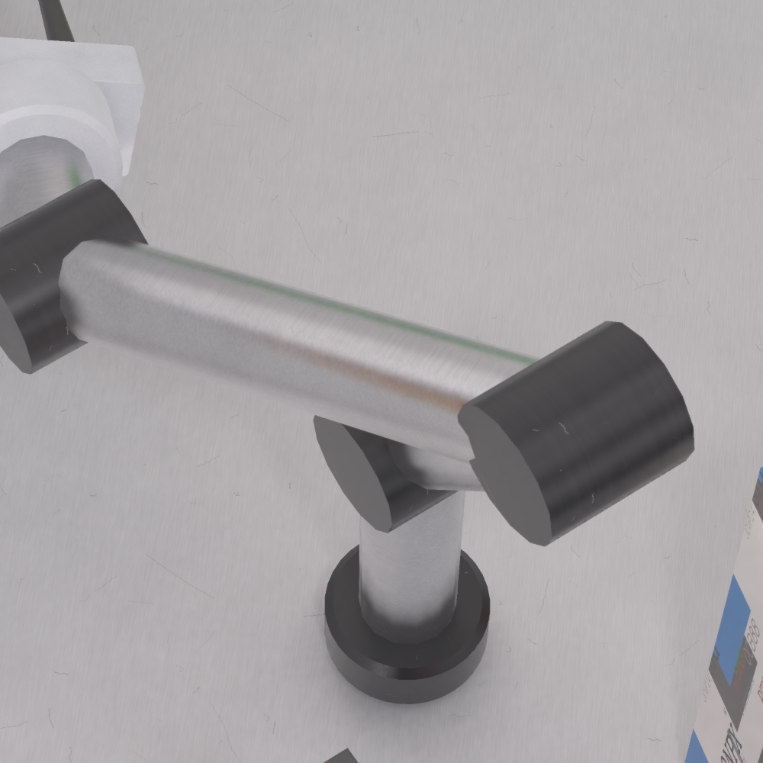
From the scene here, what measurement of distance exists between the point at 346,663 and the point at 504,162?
0.31 metres

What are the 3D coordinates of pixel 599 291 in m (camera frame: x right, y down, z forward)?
(0.110, -0.045, 1.506)

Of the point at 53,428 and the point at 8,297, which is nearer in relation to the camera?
the point at 8,297

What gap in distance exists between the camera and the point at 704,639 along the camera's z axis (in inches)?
55.50

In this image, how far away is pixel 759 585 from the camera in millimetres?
1162

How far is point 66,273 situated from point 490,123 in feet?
1.35

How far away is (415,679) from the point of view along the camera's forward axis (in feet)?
4.47

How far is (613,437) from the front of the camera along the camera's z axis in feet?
3.45

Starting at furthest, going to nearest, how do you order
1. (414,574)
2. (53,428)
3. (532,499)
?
1. (53,428)
2. (414,574)
3. (532,499)

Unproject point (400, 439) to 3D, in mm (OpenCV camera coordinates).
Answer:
(7, 22, 1114)

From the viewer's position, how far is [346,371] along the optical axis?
1114 mm

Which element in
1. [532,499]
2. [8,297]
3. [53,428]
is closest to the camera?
[532,499]

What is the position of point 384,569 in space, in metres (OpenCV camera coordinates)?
(0.002, 0.083, 1.310)

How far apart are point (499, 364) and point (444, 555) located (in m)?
0.23

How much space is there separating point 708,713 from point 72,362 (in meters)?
0.38

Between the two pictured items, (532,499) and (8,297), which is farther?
(8,297)

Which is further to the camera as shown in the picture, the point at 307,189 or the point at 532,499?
the point at 307,189

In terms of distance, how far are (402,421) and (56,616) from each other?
36.2 cm

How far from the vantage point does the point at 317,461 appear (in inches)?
57.29

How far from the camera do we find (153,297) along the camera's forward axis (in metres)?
1.17

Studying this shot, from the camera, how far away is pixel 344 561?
54.74 inches

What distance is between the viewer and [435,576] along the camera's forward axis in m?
1.31

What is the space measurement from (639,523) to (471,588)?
105 millimetres
